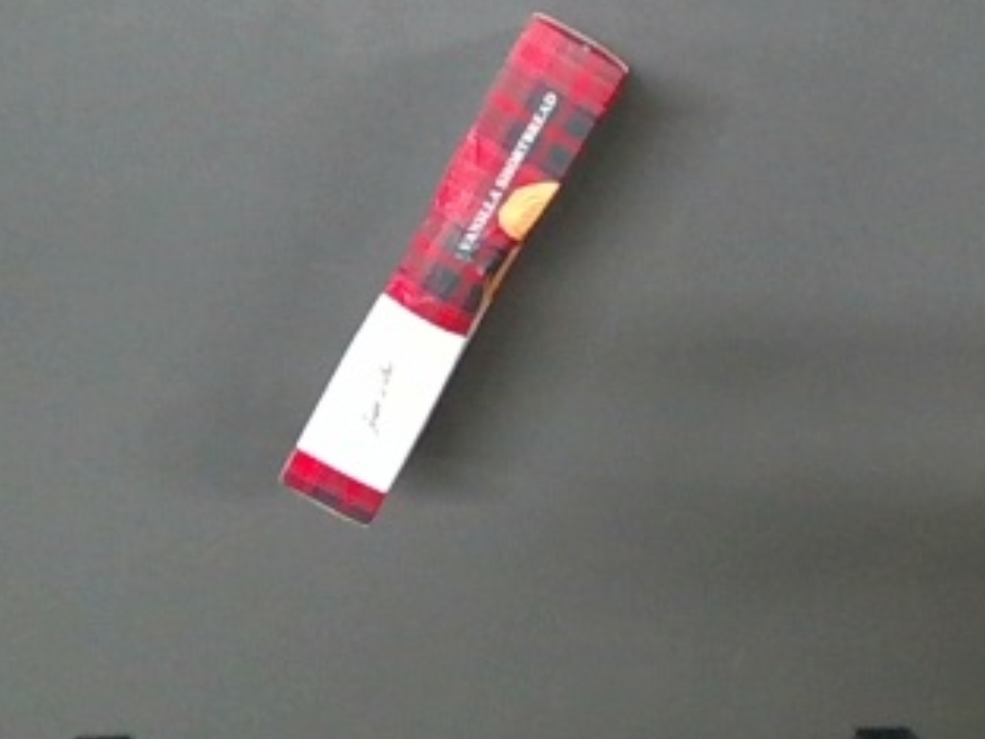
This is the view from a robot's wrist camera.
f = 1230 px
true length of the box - 219 mm
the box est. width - 37 mm
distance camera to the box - 474 mm
